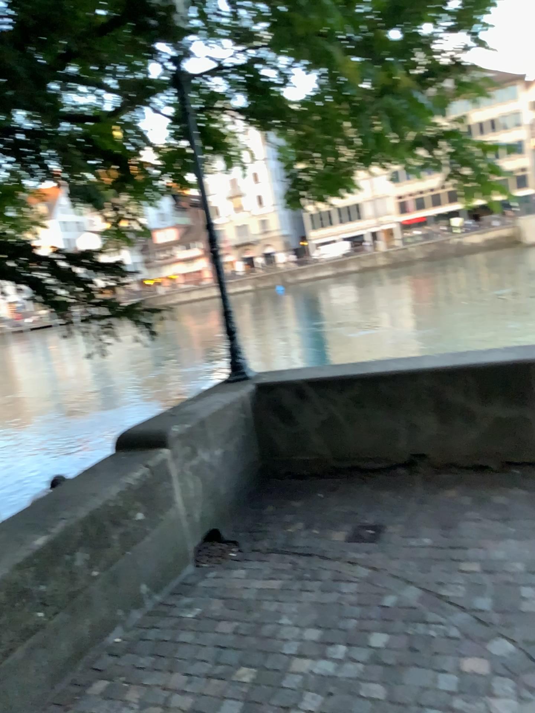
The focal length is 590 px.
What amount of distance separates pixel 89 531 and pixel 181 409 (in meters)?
1.28

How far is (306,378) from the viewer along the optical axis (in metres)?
4.36

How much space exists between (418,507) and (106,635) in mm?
1903

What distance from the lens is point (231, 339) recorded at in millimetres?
4727

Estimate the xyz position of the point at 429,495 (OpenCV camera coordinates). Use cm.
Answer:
(102, 92, 369)

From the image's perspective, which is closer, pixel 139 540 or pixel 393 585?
pixel 393 585

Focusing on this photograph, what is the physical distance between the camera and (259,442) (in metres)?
4.54

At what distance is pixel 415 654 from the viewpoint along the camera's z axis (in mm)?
2283

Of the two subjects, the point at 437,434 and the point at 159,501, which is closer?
the point at 159,501

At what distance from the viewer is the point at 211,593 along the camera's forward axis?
3.09m

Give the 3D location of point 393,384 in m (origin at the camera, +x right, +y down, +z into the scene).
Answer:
(0.87, 0.24, 4.03)

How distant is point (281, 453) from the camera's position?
452 centimetres

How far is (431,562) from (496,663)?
2.58 ft

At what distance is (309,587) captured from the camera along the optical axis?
2.95 metres

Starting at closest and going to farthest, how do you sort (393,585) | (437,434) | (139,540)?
(393,585)
(139,540)
(437,434)

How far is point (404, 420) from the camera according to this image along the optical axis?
13.3 feet

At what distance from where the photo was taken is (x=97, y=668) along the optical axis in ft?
8.38

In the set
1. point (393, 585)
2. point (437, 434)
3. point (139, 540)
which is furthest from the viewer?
point (437, 434)

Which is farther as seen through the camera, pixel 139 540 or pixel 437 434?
pixel 437 434

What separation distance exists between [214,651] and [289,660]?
355mm

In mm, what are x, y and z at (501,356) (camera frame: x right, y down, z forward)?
(1505, 50, 3762)

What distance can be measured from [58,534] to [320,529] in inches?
64.1

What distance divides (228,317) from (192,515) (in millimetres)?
1704
